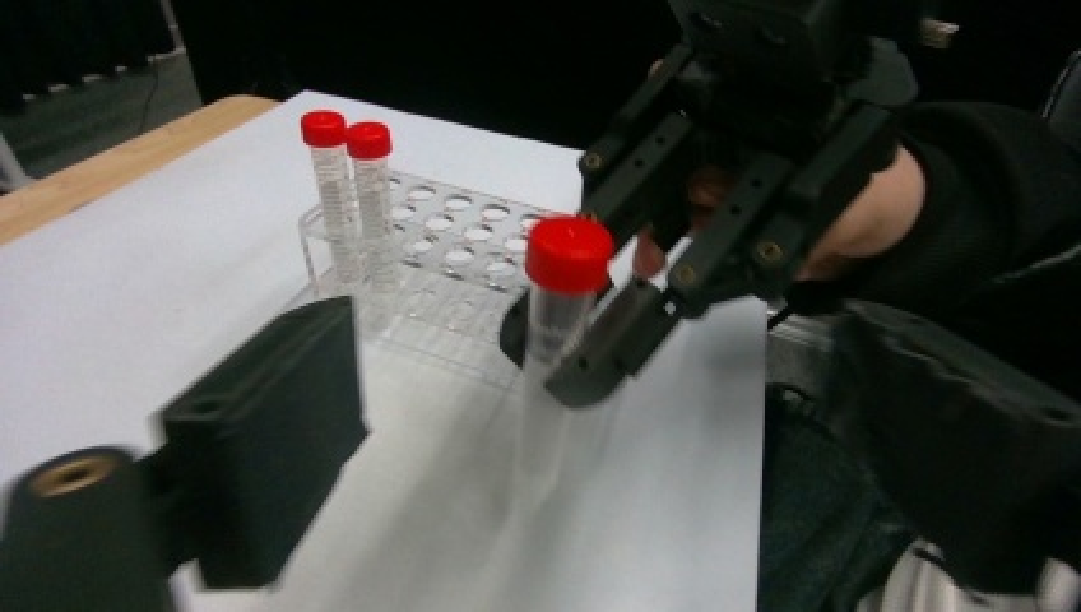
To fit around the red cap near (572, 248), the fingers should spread two centimetres.
